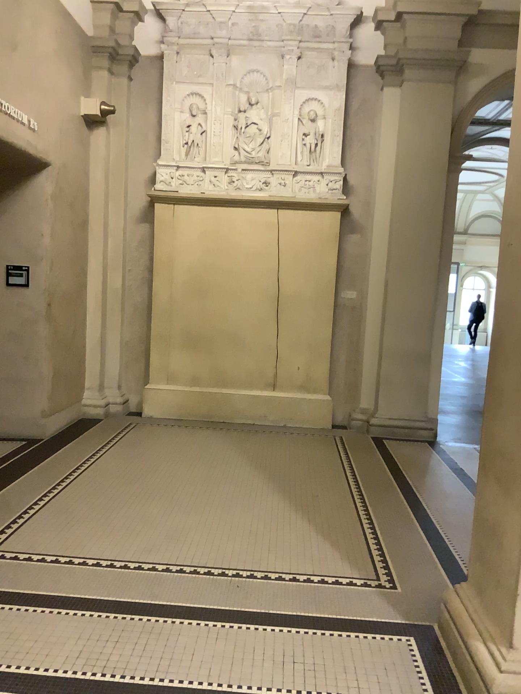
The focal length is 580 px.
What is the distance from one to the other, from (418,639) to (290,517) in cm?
146

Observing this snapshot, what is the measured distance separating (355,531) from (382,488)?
894mm

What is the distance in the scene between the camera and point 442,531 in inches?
158

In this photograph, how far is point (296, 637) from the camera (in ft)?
8.79

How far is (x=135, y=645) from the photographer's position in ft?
8.36

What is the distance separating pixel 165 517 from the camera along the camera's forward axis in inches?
155

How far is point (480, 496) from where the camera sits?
2627mm

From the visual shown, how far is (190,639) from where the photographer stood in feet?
8.56

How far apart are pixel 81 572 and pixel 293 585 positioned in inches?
45.5

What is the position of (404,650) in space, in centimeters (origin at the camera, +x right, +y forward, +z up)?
(65, 262, -141)

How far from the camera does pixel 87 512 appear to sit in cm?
393

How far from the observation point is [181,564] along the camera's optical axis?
10.9 ft

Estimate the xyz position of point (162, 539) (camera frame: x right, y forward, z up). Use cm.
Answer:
(-60, 361, -125)

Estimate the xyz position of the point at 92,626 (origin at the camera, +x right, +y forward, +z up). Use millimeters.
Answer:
(-776, 2686, -1333)

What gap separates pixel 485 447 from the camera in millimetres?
2613
